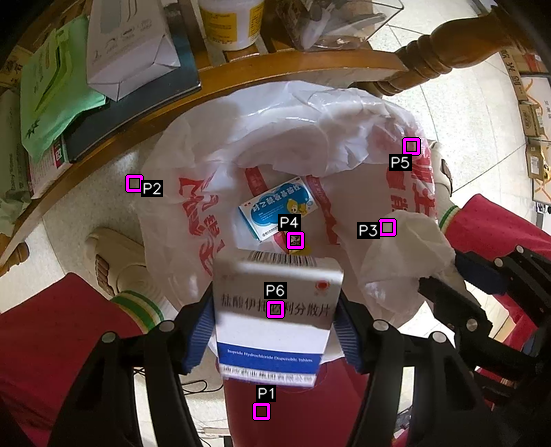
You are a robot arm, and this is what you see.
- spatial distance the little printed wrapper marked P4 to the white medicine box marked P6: 25 cm.
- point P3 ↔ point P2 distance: 37 cm.
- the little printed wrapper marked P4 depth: 34 cm.
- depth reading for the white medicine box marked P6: 9 cm.
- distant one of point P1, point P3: Point P1.
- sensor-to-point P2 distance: 30 cm.
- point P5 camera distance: 14 cm.
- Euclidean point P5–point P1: 35 cm.
